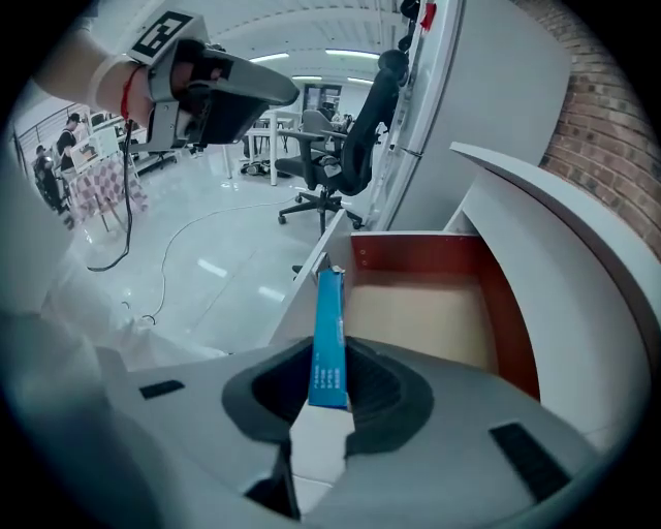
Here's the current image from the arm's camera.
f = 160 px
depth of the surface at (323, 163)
Maybe 0.768 meters.
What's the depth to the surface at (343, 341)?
Around 0.097 meters.
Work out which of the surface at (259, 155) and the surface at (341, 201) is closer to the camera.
The surface at (341, 201) is closest.
